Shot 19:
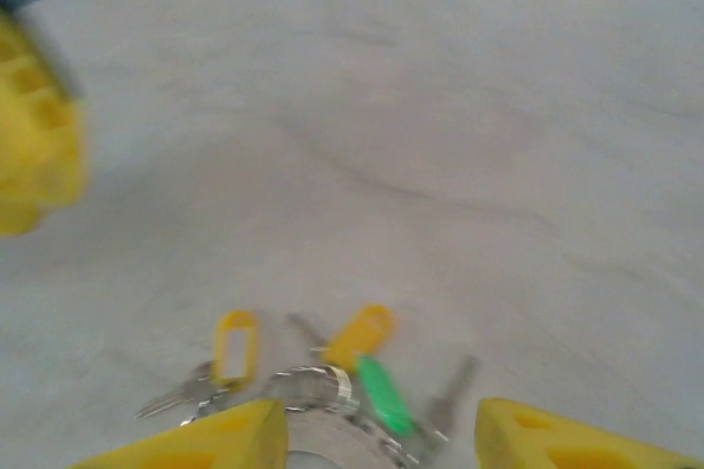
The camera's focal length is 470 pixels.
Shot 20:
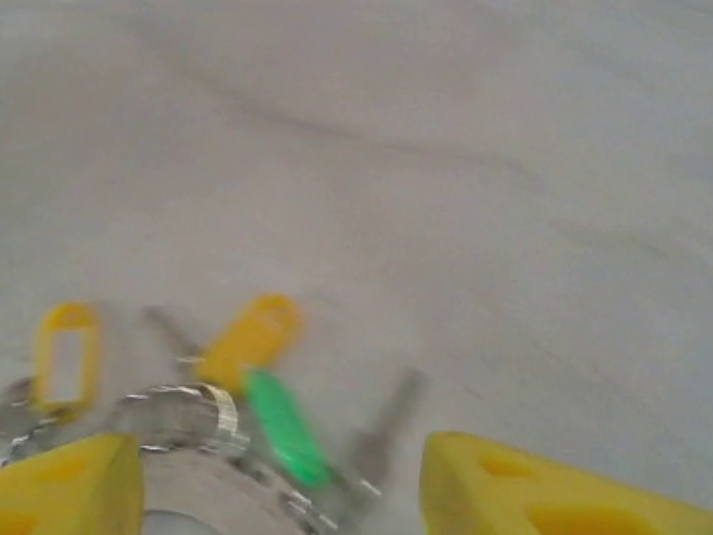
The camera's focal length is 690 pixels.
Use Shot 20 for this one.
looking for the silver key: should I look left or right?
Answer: left
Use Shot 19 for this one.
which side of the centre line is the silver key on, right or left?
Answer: left
